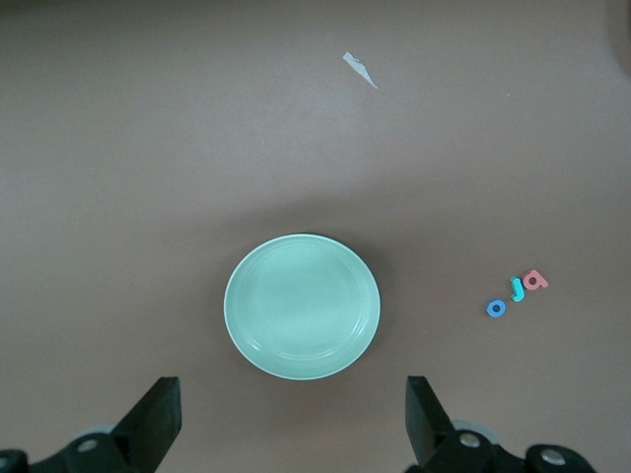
camera depth of the spot at (487, 440):
10.4 centimeters
spatial distance the spot at (171, 25) to the green plate @ (303, 306):
37.7 centimeters
the spot at (545, 241) depth:
50.0 centimeters
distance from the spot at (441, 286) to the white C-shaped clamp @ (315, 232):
no white C-shaped clamp visible
